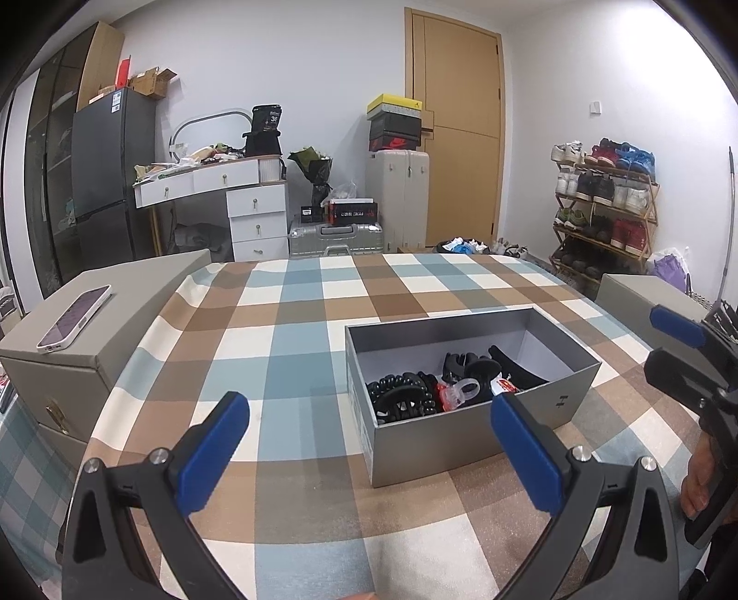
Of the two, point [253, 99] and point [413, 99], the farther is point [413, 99].
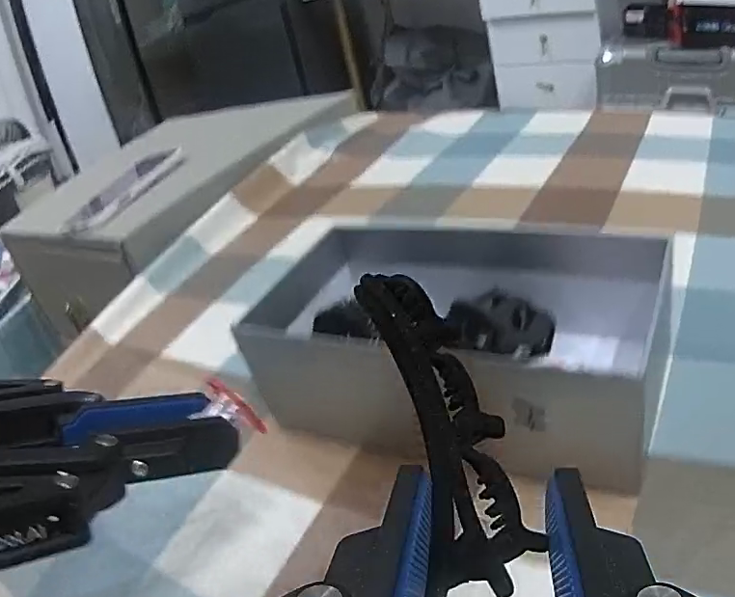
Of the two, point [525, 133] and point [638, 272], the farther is point [525, 133].
